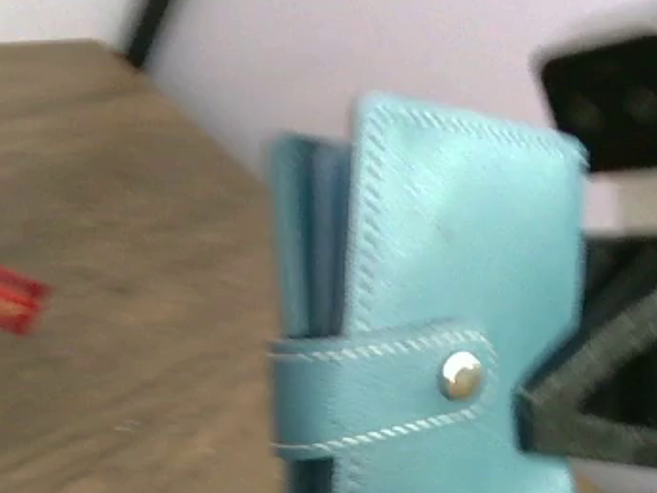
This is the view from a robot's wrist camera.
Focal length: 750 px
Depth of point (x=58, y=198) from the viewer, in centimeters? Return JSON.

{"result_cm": 59.6}

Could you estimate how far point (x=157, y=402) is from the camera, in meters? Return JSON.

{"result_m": 0.488}

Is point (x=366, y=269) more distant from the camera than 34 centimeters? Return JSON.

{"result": false}

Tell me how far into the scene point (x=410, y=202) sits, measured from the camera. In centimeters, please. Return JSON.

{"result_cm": 14.4}

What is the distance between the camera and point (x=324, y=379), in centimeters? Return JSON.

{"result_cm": 13.3}

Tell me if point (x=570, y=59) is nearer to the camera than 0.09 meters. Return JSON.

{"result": false}

